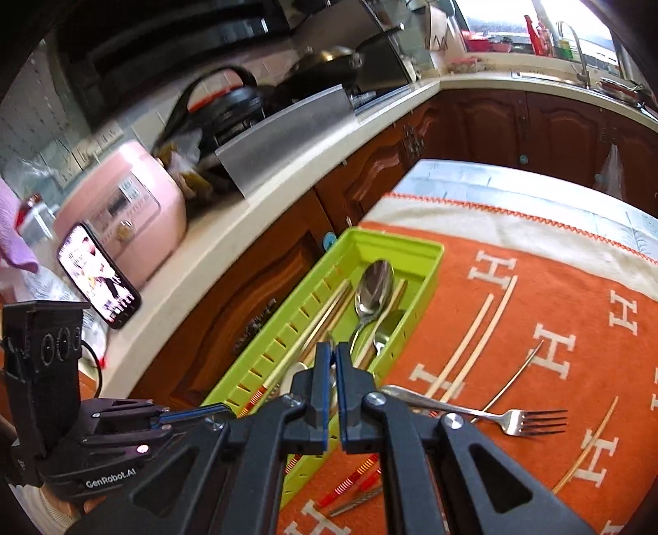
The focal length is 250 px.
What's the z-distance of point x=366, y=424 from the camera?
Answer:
7.1cm.
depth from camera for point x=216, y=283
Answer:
32.7cm.
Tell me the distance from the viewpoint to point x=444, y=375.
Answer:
18.1cm.
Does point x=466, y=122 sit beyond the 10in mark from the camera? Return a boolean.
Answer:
True
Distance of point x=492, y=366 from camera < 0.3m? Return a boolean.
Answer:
True
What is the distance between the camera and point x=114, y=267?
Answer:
24.6cm.
